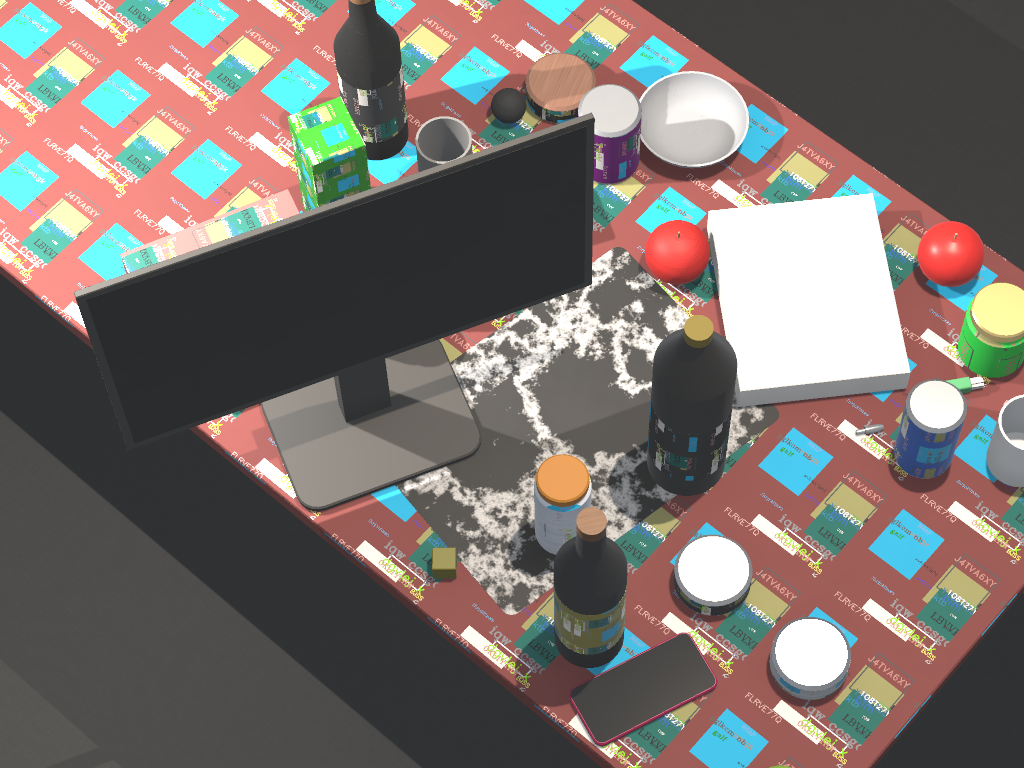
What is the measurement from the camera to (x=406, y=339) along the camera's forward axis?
2762 millimetres

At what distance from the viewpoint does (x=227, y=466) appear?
12.152ft

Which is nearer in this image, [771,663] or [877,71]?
[771,663]

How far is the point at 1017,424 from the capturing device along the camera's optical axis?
9.397ft

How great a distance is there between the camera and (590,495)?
273.3 centimetres

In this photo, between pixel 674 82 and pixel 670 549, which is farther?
pixel 674 82

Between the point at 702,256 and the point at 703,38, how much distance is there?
117.2 centimetres

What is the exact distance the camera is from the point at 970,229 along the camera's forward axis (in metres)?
2.938

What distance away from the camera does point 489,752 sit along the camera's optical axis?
3496 mm

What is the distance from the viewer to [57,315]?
2991mm

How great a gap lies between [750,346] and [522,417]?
0.271m

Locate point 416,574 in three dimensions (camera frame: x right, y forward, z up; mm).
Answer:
(-105, 2819, -210)

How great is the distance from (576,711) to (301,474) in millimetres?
415

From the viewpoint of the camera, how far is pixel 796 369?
288.2 cm

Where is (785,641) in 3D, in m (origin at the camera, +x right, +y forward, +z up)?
(0.293, 2.737, -0.276)

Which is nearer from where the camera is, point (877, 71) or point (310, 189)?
point (310, 189)

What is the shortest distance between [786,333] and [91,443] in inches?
49.06
